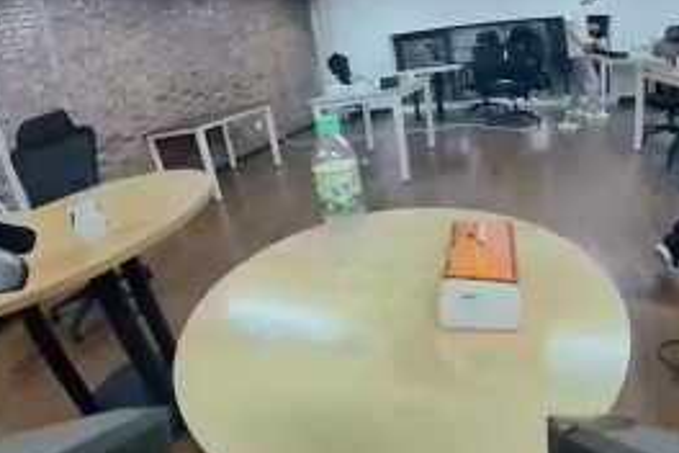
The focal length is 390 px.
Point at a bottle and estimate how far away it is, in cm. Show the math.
Location: (338, 173)
Opposite edges: (328, 115), (342, 214)
Size in the image = √((342 − 328)² + (214 − 115)²) = 100 px
Actual size ≈ 13.2 cm
Depth = focal length × actual size / size in the image = 390 × 13.2 / 100 = 51.5 cm
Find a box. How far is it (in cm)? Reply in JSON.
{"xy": [482, 271], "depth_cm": 40.5}
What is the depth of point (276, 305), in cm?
54.9
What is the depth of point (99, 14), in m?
3.055
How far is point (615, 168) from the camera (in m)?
2.787
